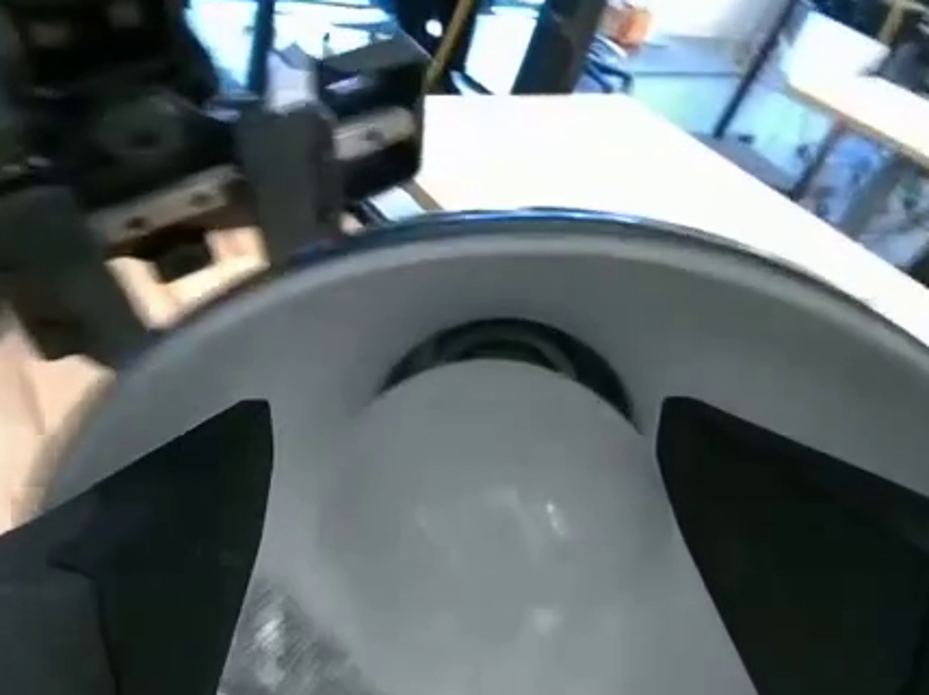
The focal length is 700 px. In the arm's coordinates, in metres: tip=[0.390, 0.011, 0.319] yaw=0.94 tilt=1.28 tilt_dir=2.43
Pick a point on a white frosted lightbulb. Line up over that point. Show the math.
White frosted lightbulb: at (490, 455)
Spot straight below the gripper: (402, 584)
Offset right in the picture ≈ 0.011 m
Offset up in the picture ≈ 0.014 m
Picture right, in the arm's axes = (cos(yaw), sin(yaw)) = (cos(0.94), sin(0.94)) = (0.590, 0.808)
Picture up, in the arm's axes = (-sin(yaw), cos(yaw)) = (-0.808, 0.590)
Move = offset right × picture right + offset up × picture up = 0.011 × (0.590, 0.808) + 0.014 × (-0.808, 0.590) = (-0.005, 0.017) m
Goal = tip + move = (0.390, 0.011) + (-0.005, 0.017) = (0.385, 0.028) m
Length of the move = √((-0.005)² + 0.017²) = 0.018 m
Lined up to begin with (within 0.02 m)? 0.018 < 0.02, so yes
